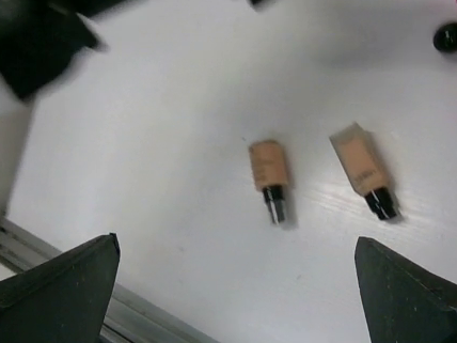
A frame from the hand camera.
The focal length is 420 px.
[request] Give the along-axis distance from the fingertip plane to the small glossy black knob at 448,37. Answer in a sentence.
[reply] The forward offset of the small glossy black knob at 448,37 from the gripper's fingertips along the gripper's axis is 27.1 cm.
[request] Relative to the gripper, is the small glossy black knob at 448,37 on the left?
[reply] No.
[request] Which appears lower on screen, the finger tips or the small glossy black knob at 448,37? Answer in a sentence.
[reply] In the picture, the finger tips appear lower than the small glossy black knob at 448,37.
